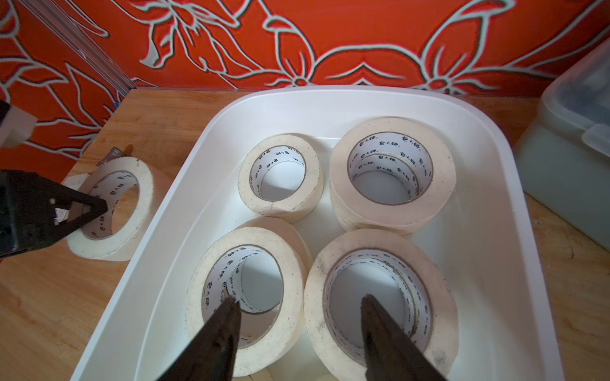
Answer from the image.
The distance from the camera to the storage box @ <329, 94> comes out to 26.9 cm.
Relative to where the jaws point in the wrist view, the storage box @ <329, 94> is 6.4 cm up.
Measured against the claw, the storage box @ <329, 94> lies right.
